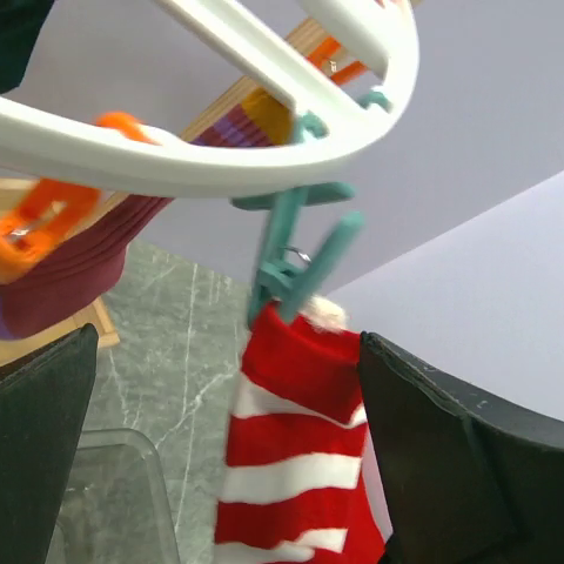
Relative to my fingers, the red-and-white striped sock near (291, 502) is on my right.
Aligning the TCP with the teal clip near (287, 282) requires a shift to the right.
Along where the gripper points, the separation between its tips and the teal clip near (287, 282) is 15 millimeters.
